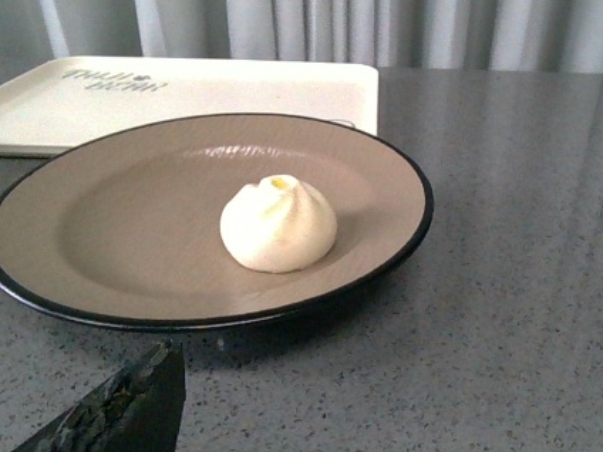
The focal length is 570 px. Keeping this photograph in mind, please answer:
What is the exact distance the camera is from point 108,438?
77 millimetres

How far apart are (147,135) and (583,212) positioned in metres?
0.299

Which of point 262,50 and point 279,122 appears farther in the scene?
point 262,50

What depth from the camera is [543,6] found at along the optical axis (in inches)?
26.33

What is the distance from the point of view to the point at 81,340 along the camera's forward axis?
0.280 meters

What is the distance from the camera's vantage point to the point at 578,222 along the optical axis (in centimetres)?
36.2

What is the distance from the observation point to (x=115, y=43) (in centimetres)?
76.9

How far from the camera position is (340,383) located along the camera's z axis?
24.6cm

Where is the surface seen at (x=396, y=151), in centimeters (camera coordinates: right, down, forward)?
(5.8, -4.5, 34.1)

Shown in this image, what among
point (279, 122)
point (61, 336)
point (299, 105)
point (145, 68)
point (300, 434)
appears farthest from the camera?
point (145, 68)

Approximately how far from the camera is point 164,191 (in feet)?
1.170

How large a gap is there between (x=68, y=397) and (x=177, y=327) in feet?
0.247

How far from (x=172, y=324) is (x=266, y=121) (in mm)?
212

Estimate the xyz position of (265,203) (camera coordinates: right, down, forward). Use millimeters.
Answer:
(-17, -10, 271)

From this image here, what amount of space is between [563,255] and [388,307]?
12.2 cm

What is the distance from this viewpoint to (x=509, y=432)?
8.58 inches

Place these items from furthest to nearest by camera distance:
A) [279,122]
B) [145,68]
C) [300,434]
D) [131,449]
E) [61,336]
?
[145,68] → [279,122] → [61,336] → [300,434] → [131,449]

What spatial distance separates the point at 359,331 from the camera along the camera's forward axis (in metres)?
0.276

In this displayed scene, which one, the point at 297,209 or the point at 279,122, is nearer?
the point at 297,209

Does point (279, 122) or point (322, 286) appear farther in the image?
point (279, 122)

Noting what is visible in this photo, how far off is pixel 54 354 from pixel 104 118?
0.339 metres

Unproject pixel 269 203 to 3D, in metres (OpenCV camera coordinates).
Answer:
(-0.015, -0.010, 0.270)

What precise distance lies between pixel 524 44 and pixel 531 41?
1.2 centimetres
